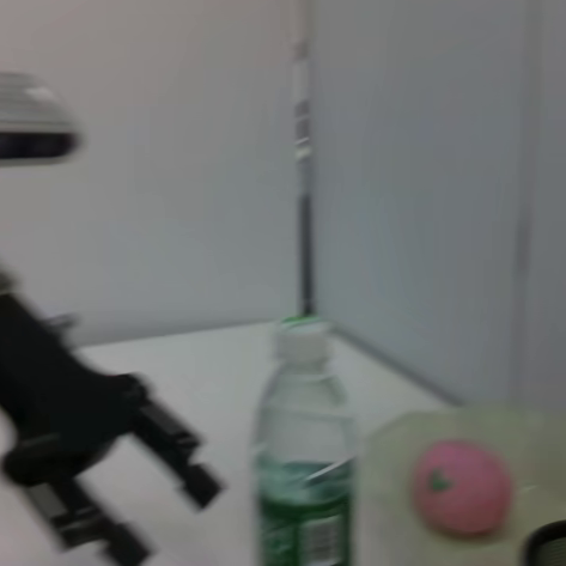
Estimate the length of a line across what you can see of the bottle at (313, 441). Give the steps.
Actual span ≈ 5.6 cm
Opposite edges: (255, 441), (355, 441)
Span in pixels = 355 − 255 = 100 px
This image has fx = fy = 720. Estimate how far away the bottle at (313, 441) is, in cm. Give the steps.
Depth = focal length × actual span / span in pixels = 720 × 5.6 / 100 = 40.3 cm
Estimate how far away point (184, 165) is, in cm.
88.5
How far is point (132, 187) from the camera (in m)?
0.87
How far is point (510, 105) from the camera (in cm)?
59.7
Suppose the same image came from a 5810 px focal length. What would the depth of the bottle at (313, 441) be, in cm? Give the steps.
Depth = focal length × actual span / span in pixels = 5810 × 5.6 / 100 = 325.4 cm
